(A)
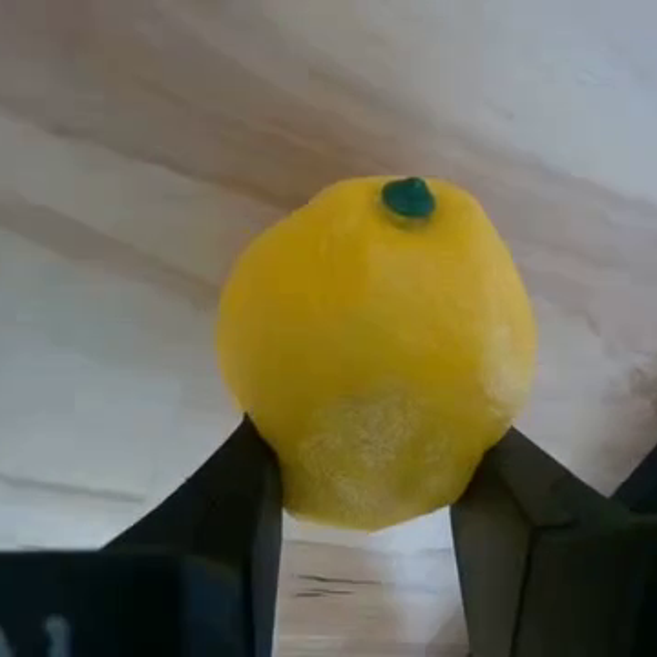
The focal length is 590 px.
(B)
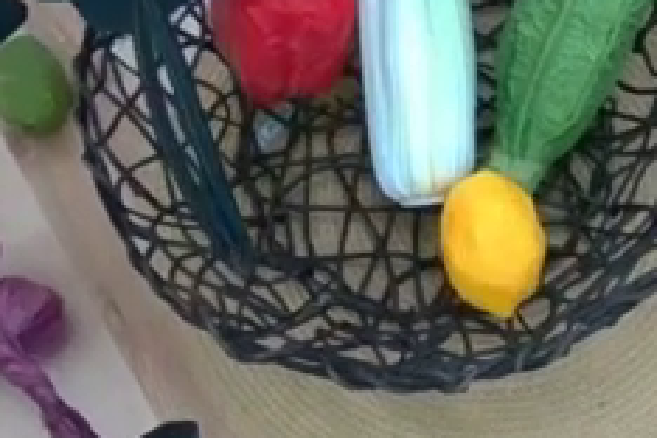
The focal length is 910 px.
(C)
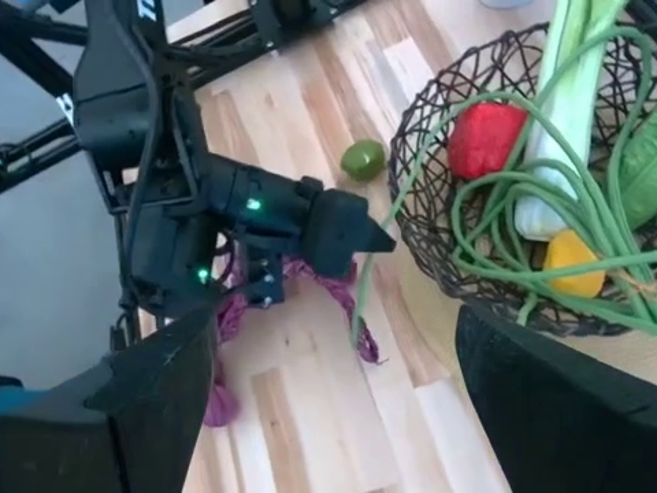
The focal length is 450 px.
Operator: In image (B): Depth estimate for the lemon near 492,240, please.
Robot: 0.431 m
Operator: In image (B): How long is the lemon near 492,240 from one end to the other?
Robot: 0.072 m
